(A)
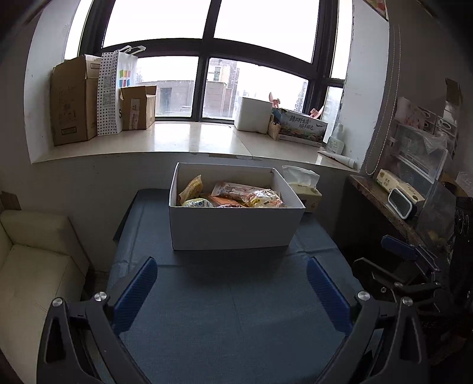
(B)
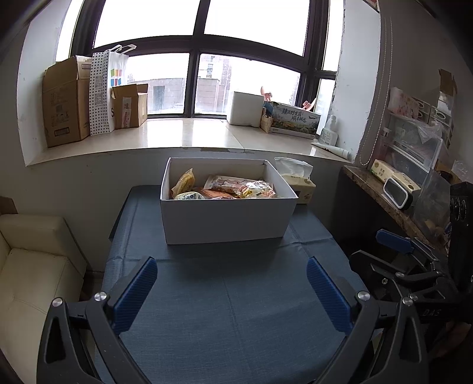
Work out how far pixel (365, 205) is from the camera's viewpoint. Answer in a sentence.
In camera coordinates, pixel (365, 205) has a depth of 36.5 in.
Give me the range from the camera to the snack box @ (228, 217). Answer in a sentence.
Looking through the camera, the snack box @ (228, 217) is about 14.5 in away.
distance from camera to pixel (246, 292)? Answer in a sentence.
Pixel (246, 292) has a depth from the camera of 12.4 in.
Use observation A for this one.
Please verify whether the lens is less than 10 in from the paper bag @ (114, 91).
no
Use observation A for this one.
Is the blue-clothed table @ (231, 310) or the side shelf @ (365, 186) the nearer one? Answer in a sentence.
Between the blue-clothed table @ (231, 310) and the side shelf @ (365, 186), the lens is nearest to the blue-clothed table.
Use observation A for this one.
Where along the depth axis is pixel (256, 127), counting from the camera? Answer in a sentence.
The camera sees pixel (256, 127) at a depth of 34.8 in.
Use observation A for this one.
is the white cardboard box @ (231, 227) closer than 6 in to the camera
no
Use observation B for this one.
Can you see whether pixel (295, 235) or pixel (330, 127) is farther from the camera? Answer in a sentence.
Of the two, pixel (295, 235) and pixel (330, 127), the farther is pixel (330, 127).
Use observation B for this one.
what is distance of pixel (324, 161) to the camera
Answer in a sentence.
The range from the camera to pixel (324, 161) is 26.4 in.
